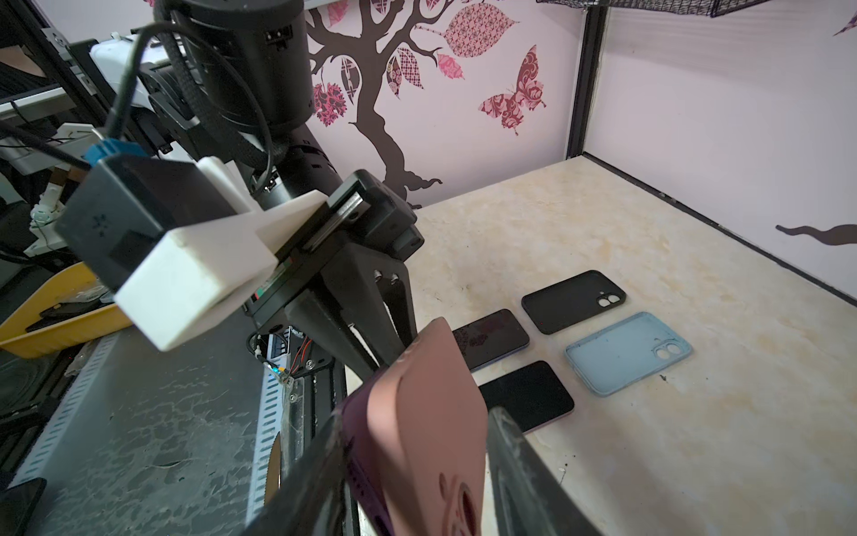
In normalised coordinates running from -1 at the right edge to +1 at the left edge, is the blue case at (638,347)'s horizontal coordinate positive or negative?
negative
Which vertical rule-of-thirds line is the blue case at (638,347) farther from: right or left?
left
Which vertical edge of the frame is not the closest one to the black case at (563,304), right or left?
left
